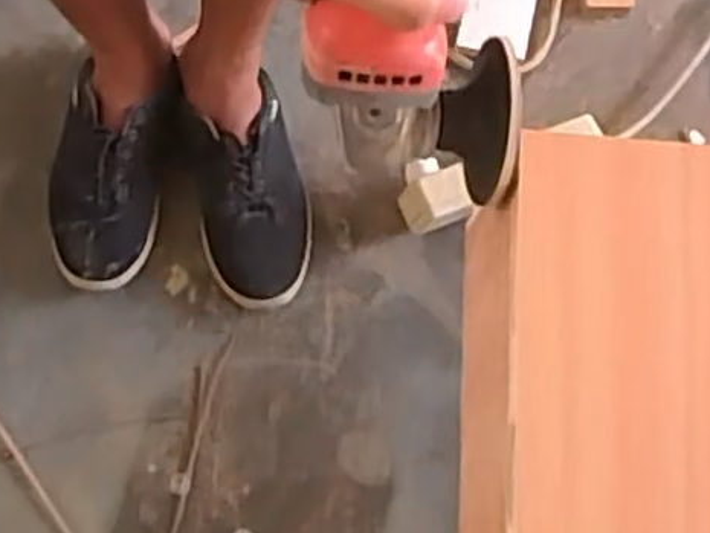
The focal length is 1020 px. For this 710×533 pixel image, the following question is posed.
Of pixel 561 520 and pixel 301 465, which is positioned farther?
pixel 301 465

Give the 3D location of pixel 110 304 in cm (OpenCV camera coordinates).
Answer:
(-23.7, 3.7, 96.9)

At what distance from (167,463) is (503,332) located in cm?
50.6

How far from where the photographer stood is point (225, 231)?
3.135 feet

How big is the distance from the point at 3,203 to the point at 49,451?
25.3cm

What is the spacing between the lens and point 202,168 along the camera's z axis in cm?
96.5

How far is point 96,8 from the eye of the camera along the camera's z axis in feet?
2.711

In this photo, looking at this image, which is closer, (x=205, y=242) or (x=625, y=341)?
(x=625, y=341)

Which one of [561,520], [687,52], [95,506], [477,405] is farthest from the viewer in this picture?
[687,52]

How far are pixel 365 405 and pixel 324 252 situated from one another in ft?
0.504

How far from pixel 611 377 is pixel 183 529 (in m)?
0.540

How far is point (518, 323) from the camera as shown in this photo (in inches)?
19.48

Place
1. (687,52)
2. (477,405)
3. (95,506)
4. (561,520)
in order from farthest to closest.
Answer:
(687,52), (95,506), (477,405), (561,520)

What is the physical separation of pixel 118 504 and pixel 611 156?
586mm

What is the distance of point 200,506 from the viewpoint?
0.926 meters

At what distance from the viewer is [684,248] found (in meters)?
0.514

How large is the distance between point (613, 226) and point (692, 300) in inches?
1.97

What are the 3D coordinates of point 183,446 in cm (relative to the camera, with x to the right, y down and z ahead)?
(-16.0, 16.8, 93.6)

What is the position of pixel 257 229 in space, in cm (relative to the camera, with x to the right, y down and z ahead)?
(-9.3, -3.5, 96.0)

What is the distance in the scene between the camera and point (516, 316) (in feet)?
1.628

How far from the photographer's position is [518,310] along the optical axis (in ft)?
1.626

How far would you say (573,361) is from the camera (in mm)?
490

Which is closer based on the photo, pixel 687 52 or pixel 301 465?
pixel 301 465
